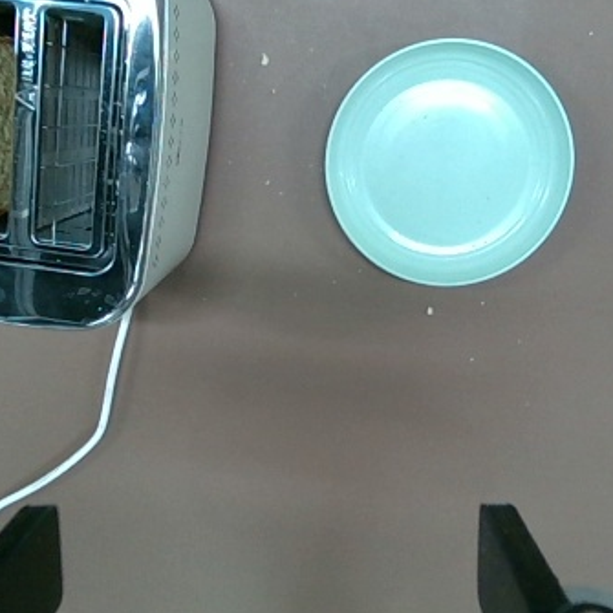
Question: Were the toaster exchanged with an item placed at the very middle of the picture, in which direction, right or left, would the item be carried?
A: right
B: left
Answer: B

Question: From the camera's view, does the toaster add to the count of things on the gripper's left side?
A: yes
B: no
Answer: A

